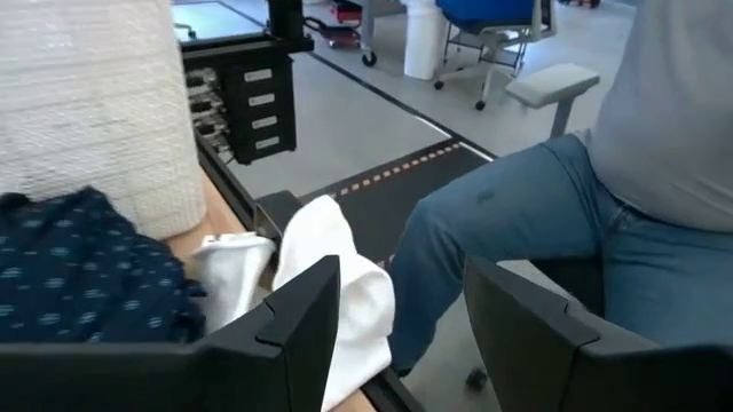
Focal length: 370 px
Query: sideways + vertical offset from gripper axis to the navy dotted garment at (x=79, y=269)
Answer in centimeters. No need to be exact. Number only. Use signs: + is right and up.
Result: [-15, -3]
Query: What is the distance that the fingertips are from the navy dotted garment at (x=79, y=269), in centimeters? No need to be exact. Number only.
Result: 16
